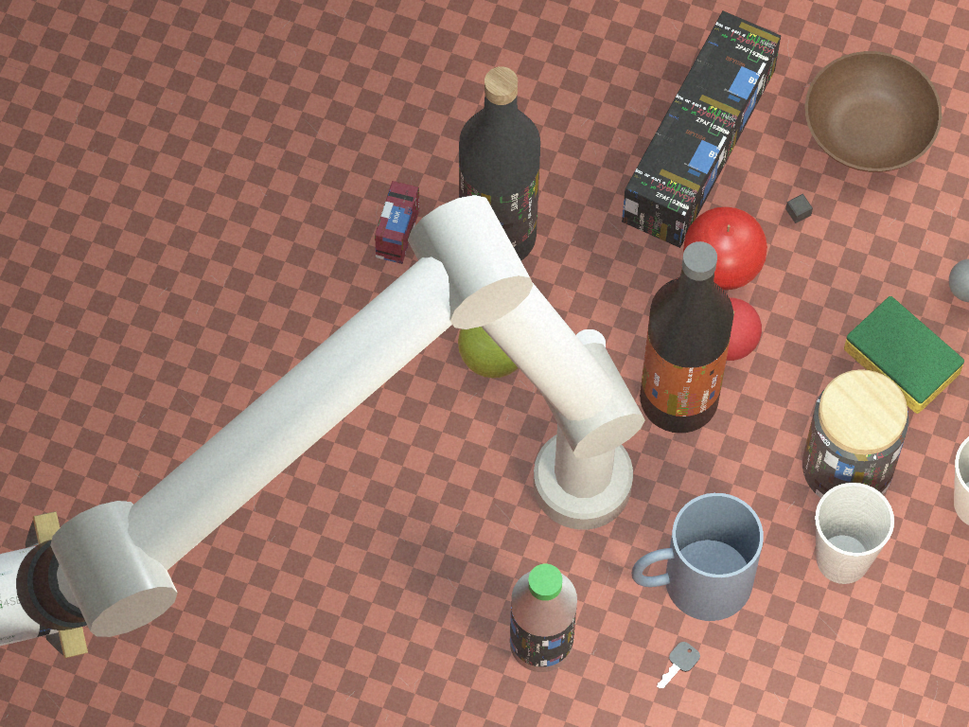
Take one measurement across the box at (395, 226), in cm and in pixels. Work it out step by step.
Physical size ≈ 7.7 cm
Endpoints: (385, 260), (408, 185)
Size in the image = √((408 − 385)² + (260 − 185)²) = 78 px
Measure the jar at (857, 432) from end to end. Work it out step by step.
Physical size ≈ 10.9 cm
Endpoints: (845, 483), (873, 371)
Size in the image = √((873 − 845)² + (483 − 371)²) = 115 px
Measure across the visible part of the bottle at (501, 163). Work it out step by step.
Physical size ≈ 7.5 cm
Endpoints: (459, 163), (539, 163)
Size in the image = 539 − 459 = 80 px
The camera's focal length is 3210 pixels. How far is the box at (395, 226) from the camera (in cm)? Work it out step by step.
Distance from the camera = focal length × physical size / size in the image = 3210 × 7.7 / 78 = 316.9 cm
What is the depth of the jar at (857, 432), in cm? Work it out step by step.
Distance from the camera = focal length × physical size / size in the image = 3210 × 10.9 / 115 = 304.3 cm
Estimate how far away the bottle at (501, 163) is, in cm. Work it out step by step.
Distance from the camera = focal length × physical size / size in the image = 3210 × 7.5 / 80 = 300.9 cm
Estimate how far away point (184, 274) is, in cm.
313.8
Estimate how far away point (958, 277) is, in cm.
310.1
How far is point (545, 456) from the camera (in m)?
3.02
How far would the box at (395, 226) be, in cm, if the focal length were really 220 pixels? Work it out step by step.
Distance from the camera = focal length × physical size / size in the image = 220 × 7.7 / 78 = 21.7 cm
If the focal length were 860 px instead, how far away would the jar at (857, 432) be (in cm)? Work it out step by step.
Distance from the camera = focal length × physical size / size in the image = 860 × 10.9 / 115 = 81.5 cm
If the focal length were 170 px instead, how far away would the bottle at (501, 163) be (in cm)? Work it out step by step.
Distance from the camera = focal length × physical size / size in the image = 170 × 7.5 / 80 = 15.9 cm
